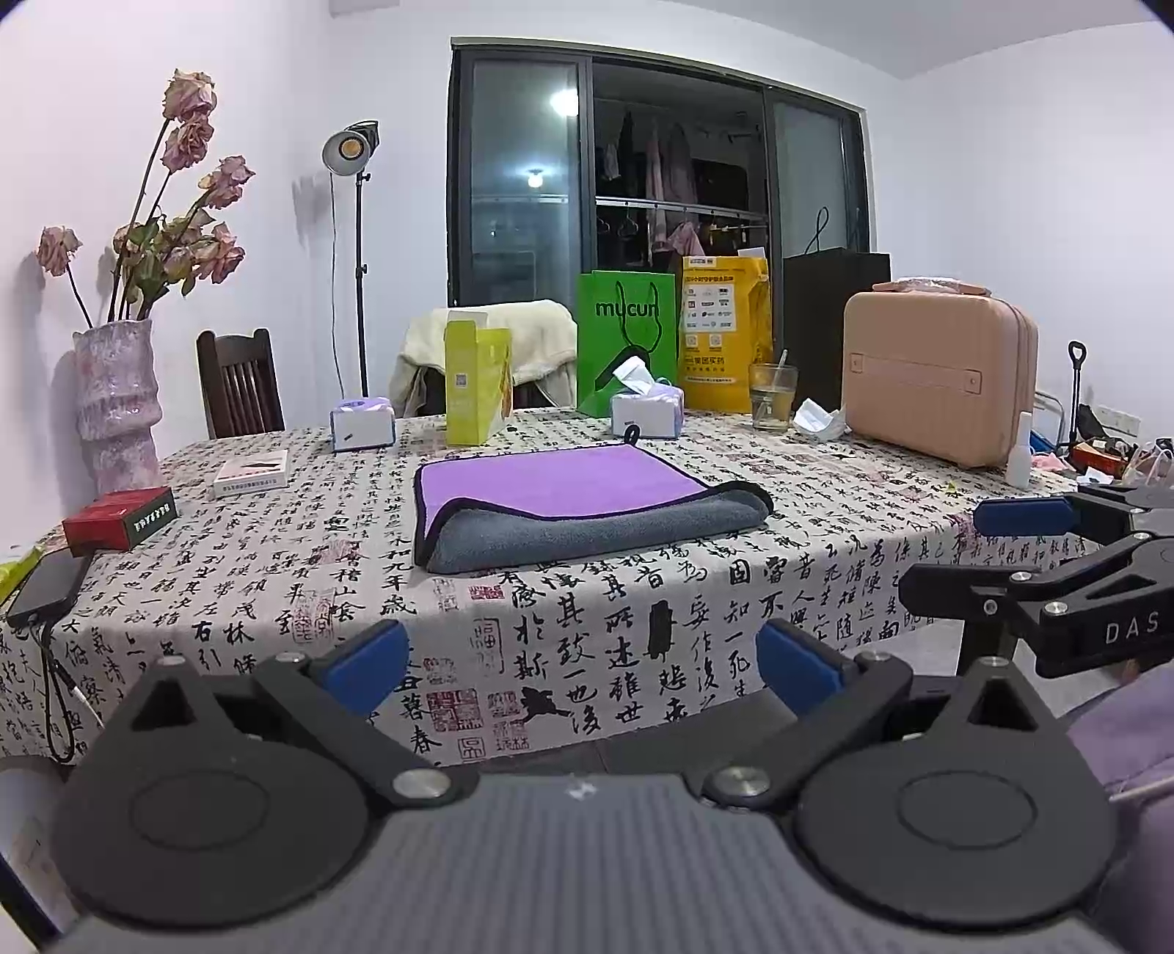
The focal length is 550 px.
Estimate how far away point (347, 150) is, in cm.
160.1
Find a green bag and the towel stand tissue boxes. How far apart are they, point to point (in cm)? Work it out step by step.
Green bag: at (624, 338), depth: about 98.3 cm
Towel stand tissue boxes: at (646, 415), depth: about 80.9 cm
Difference in the image plane: about 16.9 cm
Depth difference = 98.3 - 80.9 = 17.4 cm
Distance = sqrt(difference in the image plane^2 + depth difference^2) = sqrt(16.9^2 + 17.4^2) = 24.3 cm
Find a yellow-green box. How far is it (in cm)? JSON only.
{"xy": [478, 382], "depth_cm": 76.5}
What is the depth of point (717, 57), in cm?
216.4
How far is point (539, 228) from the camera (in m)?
2.356
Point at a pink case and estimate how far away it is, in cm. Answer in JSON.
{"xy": [940, 375], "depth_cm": 62.7}
